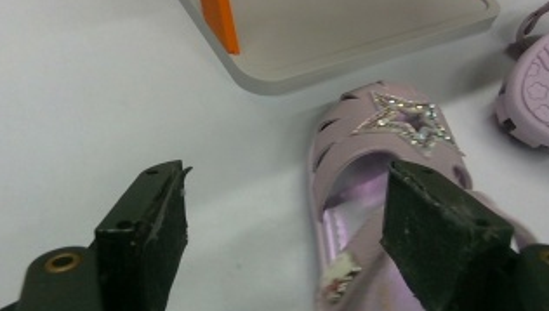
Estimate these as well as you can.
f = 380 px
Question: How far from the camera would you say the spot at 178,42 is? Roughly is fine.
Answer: 25 cm.

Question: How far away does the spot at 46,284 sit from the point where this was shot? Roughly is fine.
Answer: 6 cm.

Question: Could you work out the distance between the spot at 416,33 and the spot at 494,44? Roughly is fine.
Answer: 8 cm.

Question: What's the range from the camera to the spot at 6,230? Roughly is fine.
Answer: 16 cm.

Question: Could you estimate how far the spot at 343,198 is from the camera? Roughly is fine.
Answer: 19 cm.

